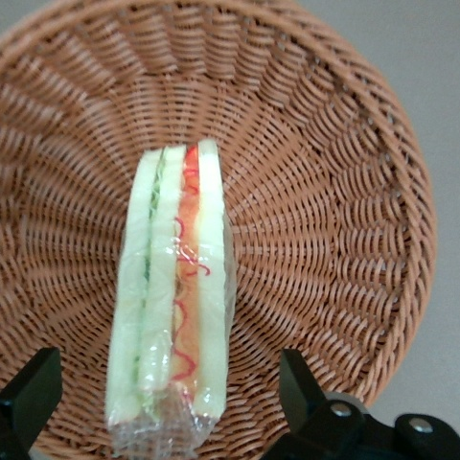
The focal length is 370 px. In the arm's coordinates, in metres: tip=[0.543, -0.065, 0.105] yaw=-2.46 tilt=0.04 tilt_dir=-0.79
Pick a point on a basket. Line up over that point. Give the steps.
Basket: at (46, 126)
Going straight down, the gripper lands at: (173, 353)
Offset right in the image ≈ -0.084 m
Offset up in the image ≈ 0.112 m
Image right, in the arm's axes = (cos(yaw), sin(yaw)) = (cos(-2.46), sin(-2.46)) = (-0.777, -0.630)
Image up, in the arm's axes = (-sin(yaw), cos(yaw)) = (0.630, -0.777)
Move = offset right × image right + offset up × image up = -0.084 × (-0.777, -0.630) + 0.112 × (0.630, -0.777) = (0.136, -0.034) m
Goal = tip + move = (0.543, -0.065) + (0.136, -0.034) = (0.679, -0.099) m
Distance to move = √(0.136² + (-0.034)²) = 0.140 m
Lined up already (within 0.02 m)? 0.140 ≥ 0.02, so no
